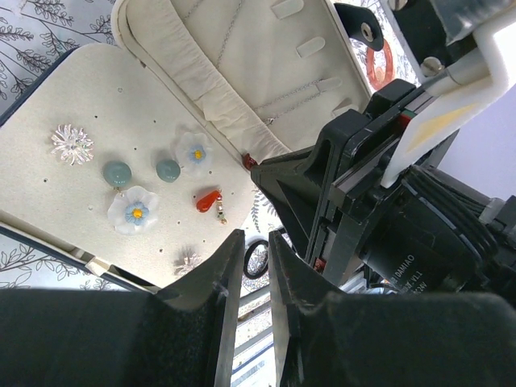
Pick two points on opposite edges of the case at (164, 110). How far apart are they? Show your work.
Real size ≈ 14.3 cm
Endpoints: (100, 44), (252, 201)
Size in the image = sqrt((252 - 100)^2 + (201 - 44)^2) = 219 px
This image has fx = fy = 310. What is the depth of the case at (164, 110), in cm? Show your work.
Distance = focal length * real size / size in the image = 310 * 14.3 / 219 = 20.2 cm
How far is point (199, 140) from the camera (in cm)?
20.9
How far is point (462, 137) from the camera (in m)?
0.699
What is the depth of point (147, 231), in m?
0.191
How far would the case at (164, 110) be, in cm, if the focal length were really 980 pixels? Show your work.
Distance = focal length * real size / size in the image = 980 * 14.3 / 219 = 64.0 cm
